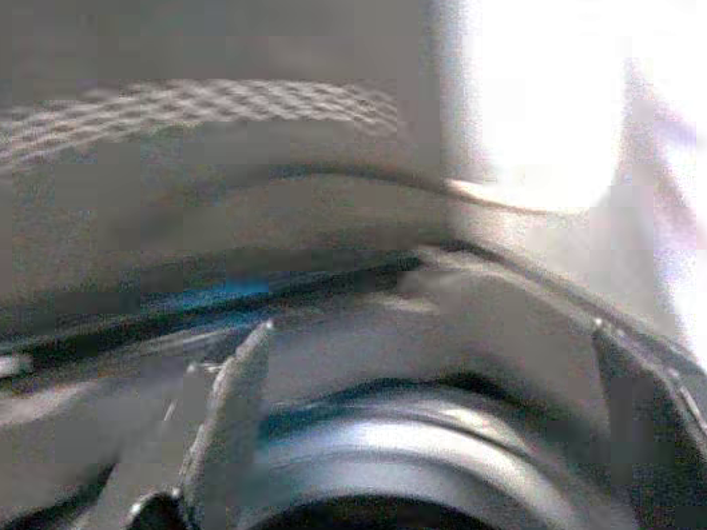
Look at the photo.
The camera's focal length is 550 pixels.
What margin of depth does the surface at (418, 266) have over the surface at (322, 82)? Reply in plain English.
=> The gap is 5.8 cm.
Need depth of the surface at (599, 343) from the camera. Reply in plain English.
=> 10.1 cm or so.
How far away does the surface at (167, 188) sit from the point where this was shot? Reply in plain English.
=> 36.3 cm.
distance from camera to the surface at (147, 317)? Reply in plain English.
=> Roughly 37.4 cm from the viewpoint.
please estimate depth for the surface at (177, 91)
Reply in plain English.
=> Roughly 34.9 cm.
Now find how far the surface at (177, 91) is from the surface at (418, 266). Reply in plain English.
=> Around 22.1 cm, point to point.
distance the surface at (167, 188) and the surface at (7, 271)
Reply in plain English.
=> I get 10.9 cm.
